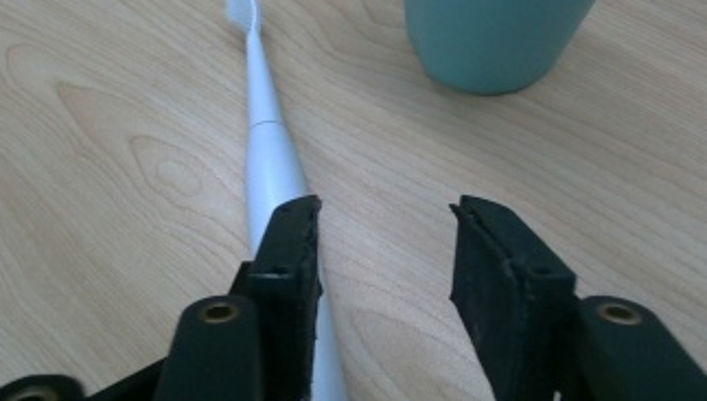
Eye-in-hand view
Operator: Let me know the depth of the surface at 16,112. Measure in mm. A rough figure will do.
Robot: In camera coordinates, the surface at 16,112 has a depth of 224 mm.
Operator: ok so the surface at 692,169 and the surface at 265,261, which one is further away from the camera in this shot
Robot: Between the surface at 265,261 and the surface at 692,169, the one that lies farther from the camera is the surface at 692,169.
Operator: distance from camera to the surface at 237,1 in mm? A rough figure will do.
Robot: The surface at 237,1 appears at a camera distance of 232 mm.
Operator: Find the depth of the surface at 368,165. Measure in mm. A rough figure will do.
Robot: The estimated depth of the surface at 368,165 from the camera is 199 mm.
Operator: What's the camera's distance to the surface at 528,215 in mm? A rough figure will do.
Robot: The camera sees the surface at 528,215 at a depth of 185 mm.
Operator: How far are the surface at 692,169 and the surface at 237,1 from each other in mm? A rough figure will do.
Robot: The direct distance between the surface at 692,169 and the surface at 237,1 works out to 214 mm.
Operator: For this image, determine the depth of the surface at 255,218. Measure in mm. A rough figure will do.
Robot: In camera coordinates, the surface at 255,218 has a depth of 178 mm.
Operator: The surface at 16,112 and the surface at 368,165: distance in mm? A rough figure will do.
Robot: The surface at 368,165 lies at a distance from the surface at 16,112 of about 171 mm.
